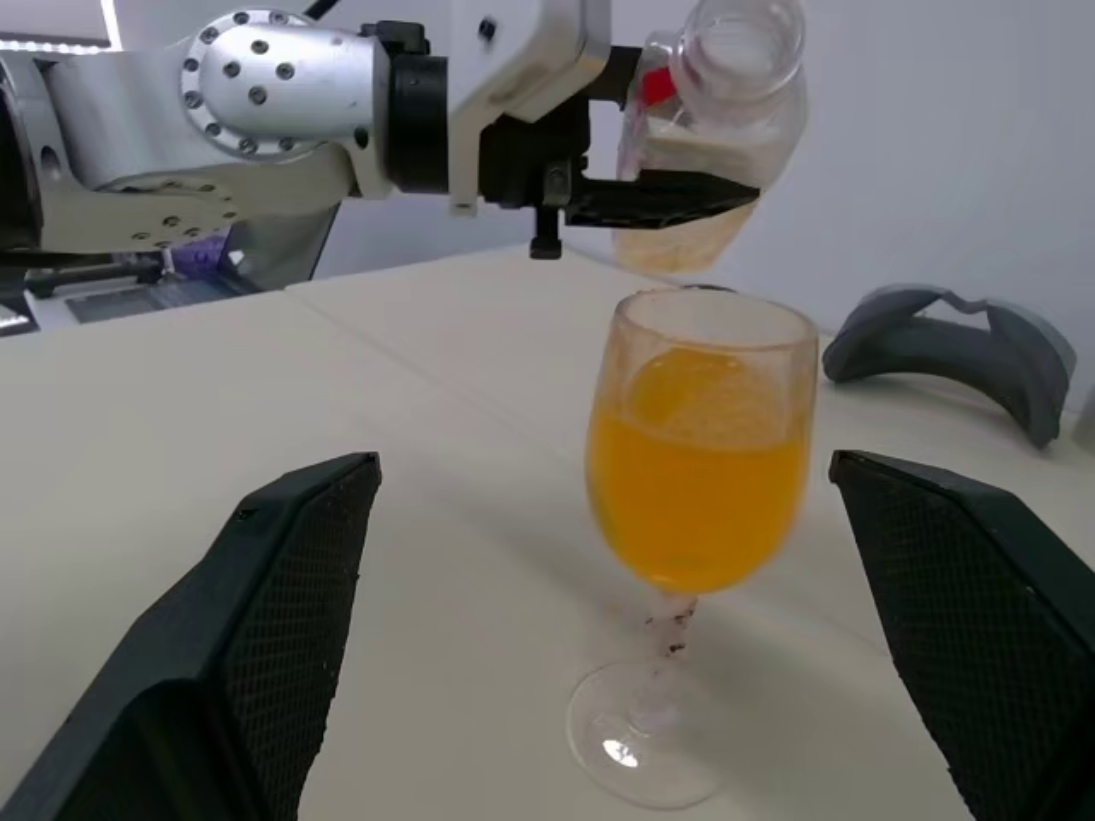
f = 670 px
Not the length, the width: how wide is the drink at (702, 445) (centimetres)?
Best guess: 6.2 centimetres.

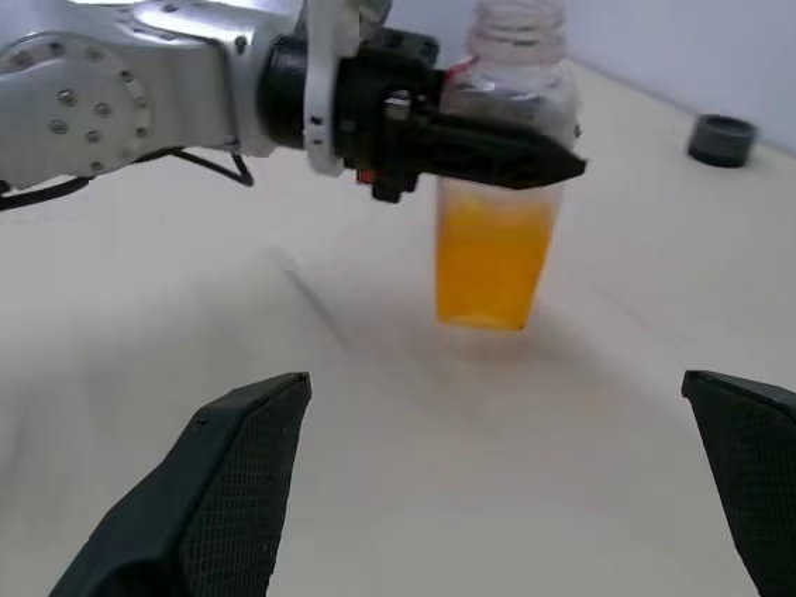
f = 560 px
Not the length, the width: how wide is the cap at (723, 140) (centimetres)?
Best guess: 5.7 centimetres.

